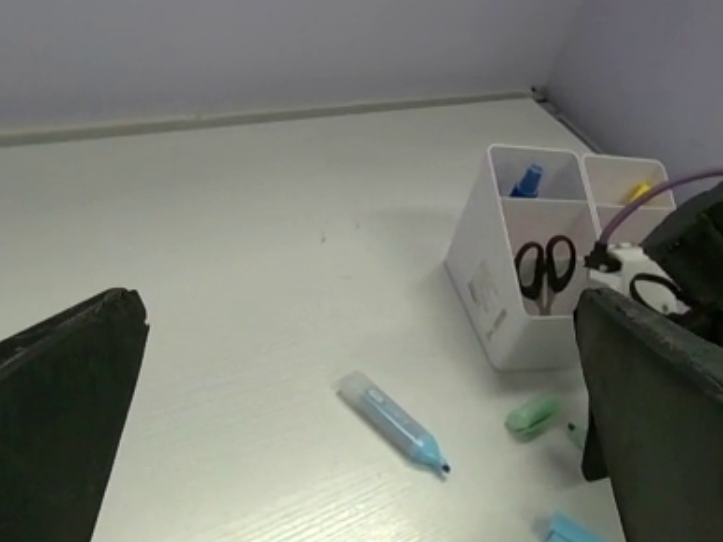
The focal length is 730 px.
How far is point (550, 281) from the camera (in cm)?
61.1
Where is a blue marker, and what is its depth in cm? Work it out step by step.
Pixel: (357, 389)
Endpoints: (343, 378), (448, 472)
Apparent span = sqrt((448 - 343)^2 + (472 - 378)^2) = 141 px
Physical span ≈ 10.3 cm
Distance = focal length * physical span / apparent span = 730 * 10.3 / 141 = 53.3 cm
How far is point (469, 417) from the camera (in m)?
0.574
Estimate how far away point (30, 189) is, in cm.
62.9
